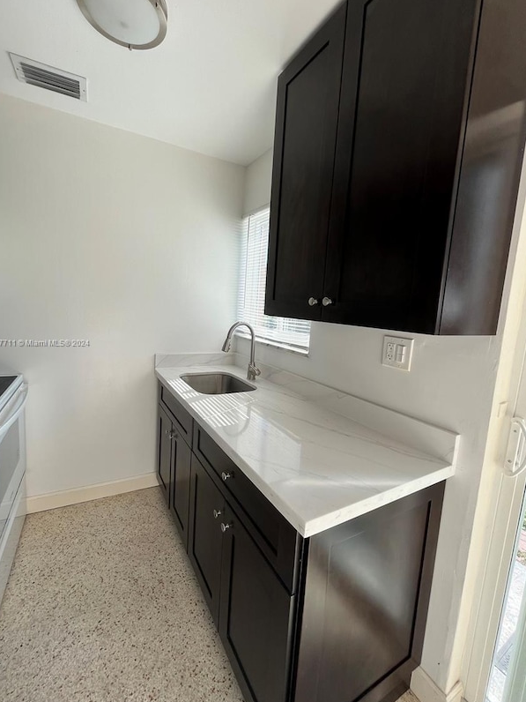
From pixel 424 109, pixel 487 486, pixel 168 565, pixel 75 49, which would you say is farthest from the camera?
pixel 168 565

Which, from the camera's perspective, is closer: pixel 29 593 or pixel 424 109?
pixel 424 109

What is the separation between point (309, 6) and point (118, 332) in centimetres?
190

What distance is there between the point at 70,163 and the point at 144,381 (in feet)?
4.77

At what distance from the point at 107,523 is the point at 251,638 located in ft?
4.46

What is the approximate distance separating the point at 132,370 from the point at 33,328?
0.64m

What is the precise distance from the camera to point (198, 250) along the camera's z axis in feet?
7.49

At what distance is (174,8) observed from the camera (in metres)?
1.07

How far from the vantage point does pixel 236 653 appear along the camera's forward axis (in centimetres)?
110

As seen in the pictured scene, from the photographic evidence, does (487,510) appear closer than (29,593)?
Yes

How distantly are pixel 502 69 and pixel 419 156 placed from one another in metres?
0.26

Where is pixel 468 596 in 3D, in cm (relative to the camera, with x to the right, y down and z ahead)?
(69, 82, 107)

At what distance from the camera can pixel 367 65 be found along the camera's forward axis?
0.94 m

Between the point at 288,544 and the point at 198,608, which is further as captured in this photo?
the point at 198,608

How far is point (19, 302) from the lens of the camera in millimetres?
1806

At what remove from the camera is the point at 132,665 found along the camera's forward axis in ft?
4.01

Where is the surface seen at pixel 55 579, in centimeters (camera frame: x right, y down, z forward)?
(-105, 114, 155)

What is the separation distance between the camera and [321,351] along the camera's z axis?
5.33ft

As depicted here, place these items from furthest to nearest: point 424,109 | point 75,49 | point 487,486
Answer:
point 75,49 → point 487,486 → point 424,109

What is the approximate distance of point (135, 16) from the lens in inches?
42.7

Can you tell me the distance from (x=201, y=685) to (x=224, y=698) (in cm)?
10

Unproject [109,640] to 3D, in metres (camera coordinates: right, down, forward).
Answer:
(-0.64, 1.20, 1.30)

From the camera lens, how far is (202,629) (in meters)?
1.37
